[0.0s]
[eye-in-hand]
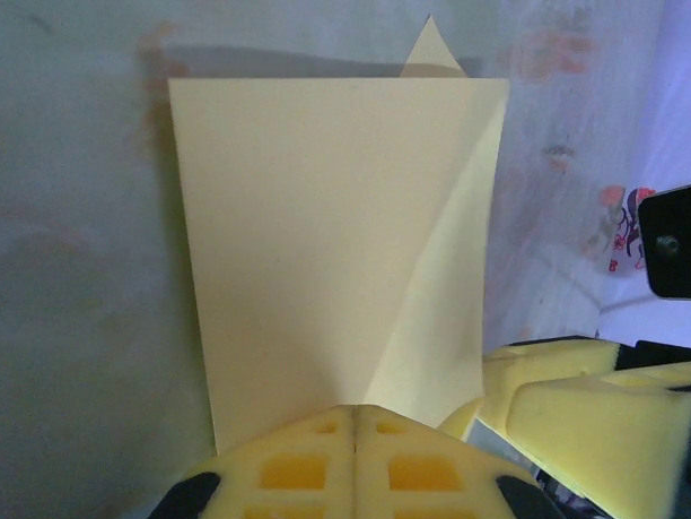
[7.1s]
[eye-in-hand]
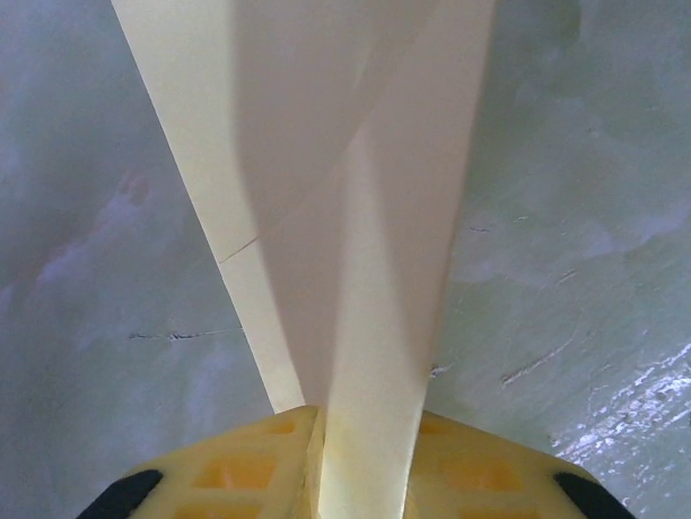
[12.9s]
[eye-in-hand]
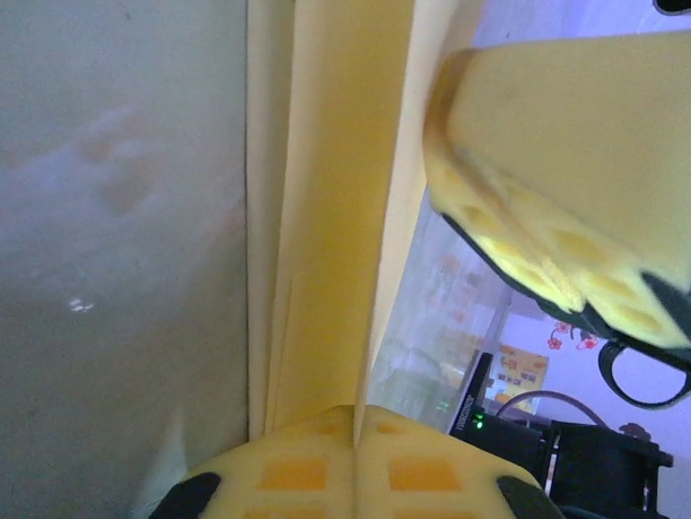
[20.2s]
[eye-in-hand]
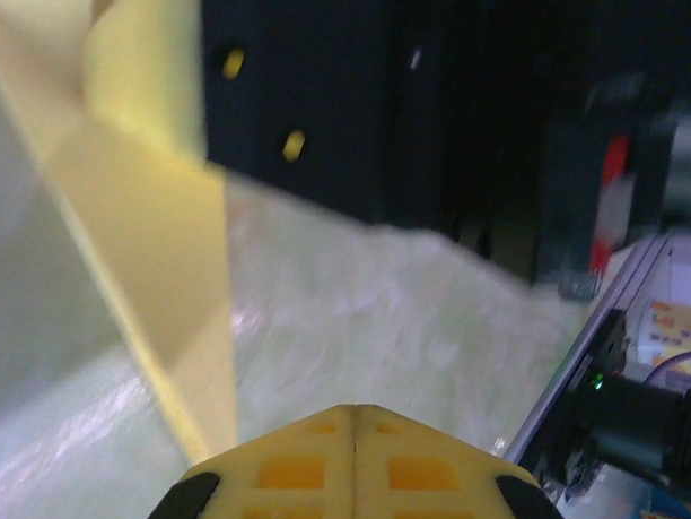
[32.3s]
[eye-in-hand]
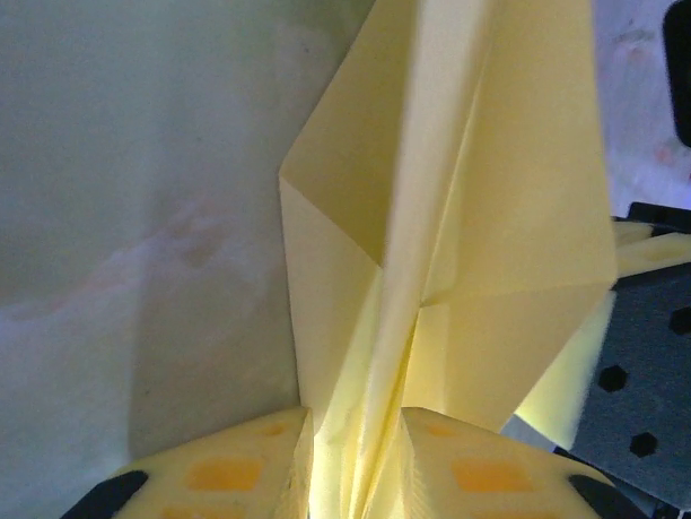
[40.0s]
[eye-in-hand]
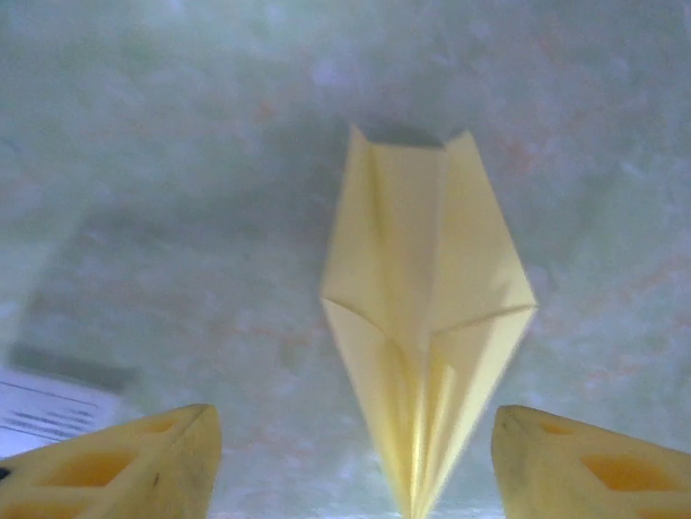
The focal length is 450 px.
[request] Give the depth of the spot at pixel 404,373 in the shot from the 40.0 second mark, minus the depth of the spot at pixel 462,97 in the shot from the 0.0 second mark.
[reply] 4.2 inches
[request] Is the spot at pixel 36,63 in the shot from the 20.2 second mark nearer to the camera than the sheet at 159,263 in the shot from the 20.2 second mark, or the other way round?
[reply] the spot at pixel 36,63 in the shot from the 20.2 second mark
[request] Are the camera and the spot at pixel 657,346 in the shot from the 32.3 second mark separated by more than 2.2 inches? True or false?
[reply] true
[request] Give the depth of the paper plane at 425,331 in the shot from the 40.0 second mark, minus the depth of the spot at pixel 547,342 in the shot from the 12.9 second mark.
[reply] -17.1 inches
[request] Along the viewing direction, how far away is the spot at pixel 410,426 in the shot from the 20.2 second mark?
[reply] about 3.1 inches
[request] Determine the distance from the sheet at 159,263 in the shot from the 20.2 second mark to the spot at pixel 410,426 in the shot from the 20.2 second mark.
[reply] about 3.0 inches
